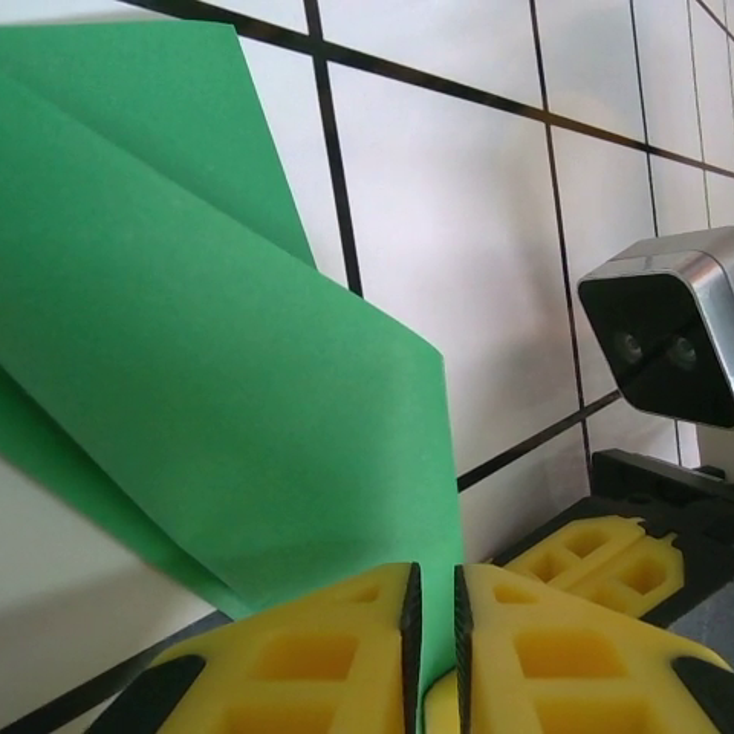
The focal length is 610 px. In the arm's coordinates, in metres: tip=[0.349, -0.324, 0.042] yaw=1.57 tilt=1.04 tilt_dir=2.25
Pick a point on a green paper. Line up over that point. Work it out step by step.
Green paper: pixel (260, 416)
Spot straight below the gripper: (342, 572)
Gap right in the picture ≈ -0.018 m
Gap up in the picture ≈ 0.027 m
Picture right, in the arm's axes = (cos(yaw), sin(yaw)) = (cos(1.57), sin(1.57)) = (0.001, 1.000)
Picture up, in the arm's axes = (-sin(yaw), cos(yaw)) = (-1.000, 0.001)
Move = gap right * picture right + gap up * picture up = -0.018 * (0.001, 1.000) + 0.027 * (-1.000, 0.001) = (-0.027, -0.018) m
New position = tip + move = (0.349, -0.324) + (-0.027, -0.018) = (0.322, -0.342) m
Length of the move = sqrt((-0.027)^2 + (-0.018)^2) = 0.032 m
Lined up before the move (within 0.02 m)? 0.032 >= 0.02, so no
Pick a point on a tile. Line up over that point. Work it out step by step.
Tile: pixel (587, 34)
Spot straight below the gripper: (342, 572)
Gap right in the picture ≈ 0.127 m
Gap up in the picture ≈ 0.175 m
Picture right, in the arm's axes = (cos(yaw), sin(yaw)) = (cos(1.57), sin(1.57)) = (0.001, 1.000)
Picture up, in the arm's axes = (-sin(yaw), cos(yaw)) = (-1.000, 0.001)
Move = gap right * picture right + gap up * picture up = 0.127 * (0.001, 1.000) + 0.175 * (-1.000, 0.001) = (-0.175, 0.127) m
New position = tip + move = (0.349, -0.324) + (-0.175, 0.127) = (0.174, -0.197) m
Length of the move = sqrt((-0.175)^2 + 0.127^2) = 0.216 m
Lined up before the move (within 0.02 m)? 0.216 >= 0.02, so no
